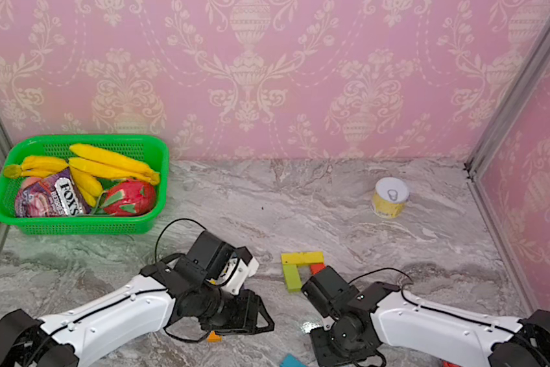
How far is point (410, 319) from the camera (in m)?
0.59
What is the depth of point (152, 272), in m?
0.65
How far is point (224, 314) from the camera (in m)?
0.75
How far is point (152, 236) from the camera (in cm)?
110.0
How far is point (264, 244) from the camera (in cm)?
108.2
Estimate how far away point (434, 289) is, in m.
1.01
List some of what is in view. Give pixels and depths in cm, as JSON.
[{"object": "purple snack packet", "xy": [58, 196], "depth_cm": 107.4}, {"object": "lower yellow banana", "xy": [89, 189], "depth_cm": 111.3}, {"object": "red dragon fruit", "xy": [126, 197], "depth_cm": 104.8}, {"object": "green plastic basket", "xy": [4, 199], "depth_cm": 107.2}, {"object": "yellow white can", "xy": [390, 193], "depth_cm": 109.9}]
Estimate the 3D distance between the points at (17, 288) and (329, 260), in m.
0.67
